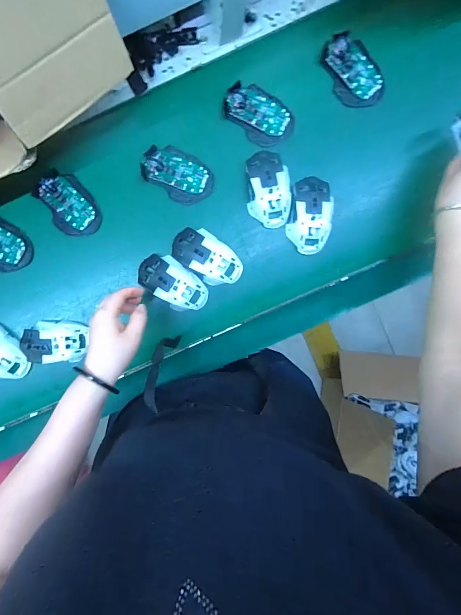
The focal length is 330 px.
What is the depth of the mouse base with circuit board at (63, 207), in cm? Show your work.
Endpoints: (46, 173), (91, 234)
Actual size ~ 12.1 cm
Size in pixels = sqrt((91 - 46)**2 + (234 - 173)**2) = 76 px
Distance = focal length * actual size / size in pixels = 330 * 12.1 / 76 = 52.5 cm
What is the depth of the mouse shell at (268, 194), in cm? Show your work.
Endpoints: (267, 151), (269, 229)
Actual size ~ 12.1 cm
Size in pixels = sqrt((269 - 267)**2 + (229 - 151)**2) = 78 px
Distance = focal length * actual size / size in pixels = 330 * 12.1 / 78 = 51.2 cm
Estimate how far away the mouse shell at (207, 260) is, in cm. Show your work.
Endpoints: (177, 234), (238, 281)
Actual size ~ 12.1 cm
Size in pixels = sqrt((238 - 177)**2 + (281 - 234)**2) = 77 px
Distance = focal length * actual size / size in pixels = 330 * 12.1 / 77 = 51.9 cm
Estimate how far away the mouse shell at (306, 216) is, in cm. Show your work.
Endpoints: (318, 178), (303, 255)
Actual size ~ 12.3 cm
Size in pixels = sqrt((318 - 303)**2 + (255 - 178)**2) = 78 px
Distance = focal length * actual size / size in pixels = 330 * 12.3 / 78 = 52.0 cm
